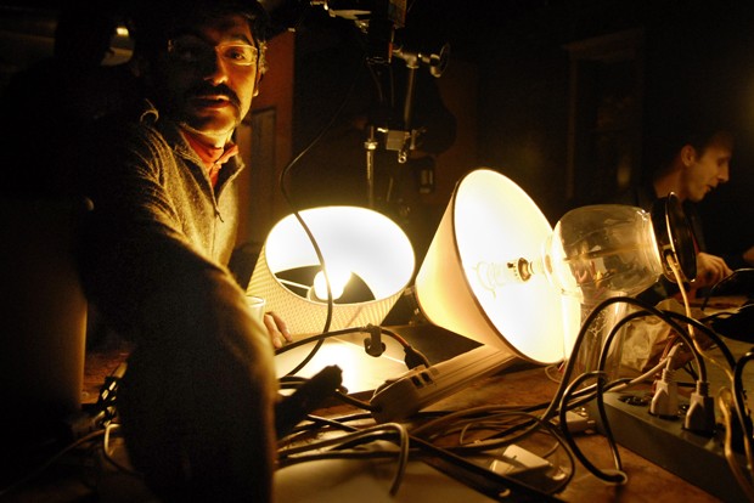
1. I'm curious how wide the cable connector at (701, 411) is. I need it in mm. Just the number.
26
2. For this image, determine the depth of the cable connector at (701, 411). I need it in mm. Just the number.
640
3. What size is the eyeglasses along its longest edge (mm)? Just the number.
123
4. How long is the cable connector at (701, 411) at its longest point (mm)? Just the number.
53
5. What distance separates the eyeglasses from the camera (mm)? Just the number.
881
